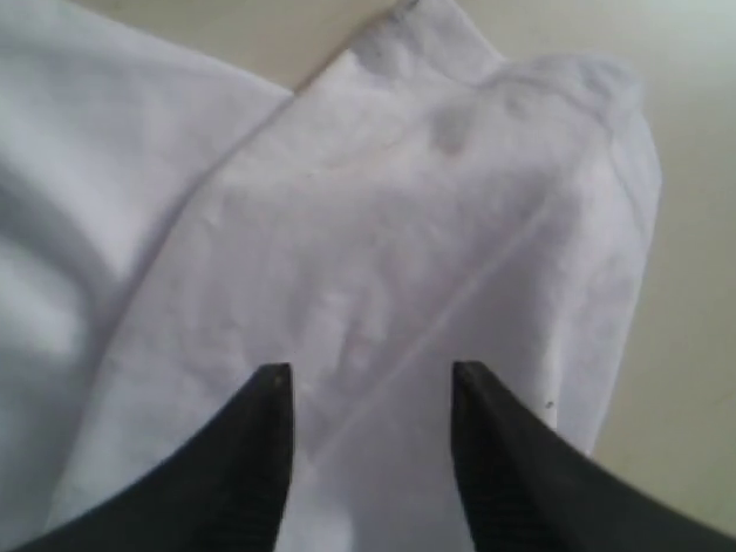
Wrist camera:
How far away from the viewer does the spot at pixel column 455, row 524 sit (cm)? 21.5
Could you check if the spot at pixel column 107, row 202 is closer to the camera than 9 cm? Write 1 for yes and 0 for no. 0
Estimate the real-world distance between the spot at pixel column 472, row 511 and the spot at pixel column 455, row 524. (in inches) 4.7
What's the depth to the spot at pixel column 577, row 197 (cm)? 23.5
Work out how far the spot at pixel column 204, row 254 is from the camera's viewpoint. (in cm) 19.7
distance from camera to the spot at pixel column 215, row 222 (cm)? 19.8
